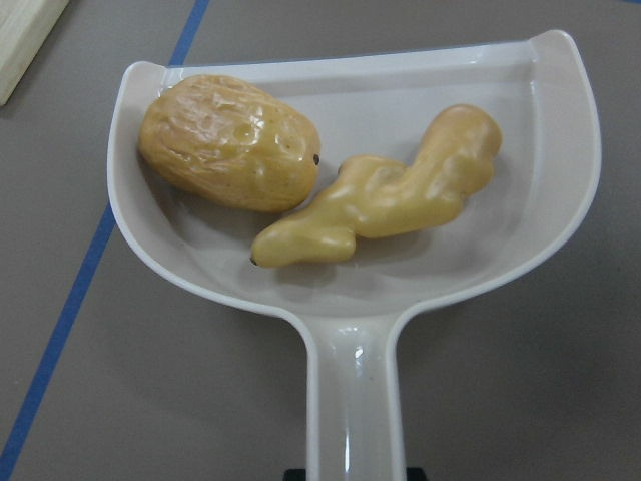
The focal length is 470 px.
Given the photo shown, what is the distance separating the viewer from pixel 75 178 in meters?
0.299

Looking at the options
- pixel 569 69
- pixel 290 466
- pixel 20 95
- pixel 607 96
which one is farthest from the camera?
pixel 20 95

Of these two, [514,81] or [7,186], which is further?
[7,186]

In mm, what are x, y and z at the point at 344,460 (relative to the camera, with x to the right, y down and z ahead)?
(7, 69, 149)

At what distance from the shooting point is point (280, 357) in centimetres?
25.2

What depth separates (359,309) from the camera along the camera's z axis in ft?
0.792

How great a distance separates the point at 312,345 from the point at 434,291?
97mm

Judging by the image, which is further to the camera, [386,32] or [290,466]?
[386,32]

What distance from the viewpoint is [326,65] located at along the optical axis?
29.0 centimetres

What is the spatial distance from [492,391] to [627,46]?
23.0 cm

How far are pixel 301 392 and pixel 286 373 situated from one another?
13 mm

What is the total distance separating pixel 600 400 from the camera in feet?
0.756

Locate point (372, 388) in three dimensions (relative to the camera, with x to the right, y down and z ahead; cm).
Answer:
(1.7, 4.9, 15.9)

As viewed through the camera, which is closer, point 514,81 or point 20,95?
point 514,81

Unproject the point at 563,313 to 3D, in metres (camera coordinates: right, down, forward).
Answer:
(0.127, 0.037, 0.245)

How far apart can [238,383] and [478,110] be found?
190mm

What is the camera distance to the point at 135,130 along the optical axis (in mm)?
255

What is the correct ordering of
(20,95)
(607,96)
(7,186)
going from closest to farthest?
(607,96), (7,186), (20,95)

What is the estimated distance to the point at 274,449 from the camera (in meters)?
0.238

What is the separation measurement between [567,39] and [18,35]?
355 mm

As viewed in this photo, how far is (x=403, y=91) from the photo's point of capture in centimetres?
28.1

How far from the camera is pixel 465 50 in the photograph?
0.282 m

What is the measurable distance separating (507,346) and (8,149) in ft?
1.096
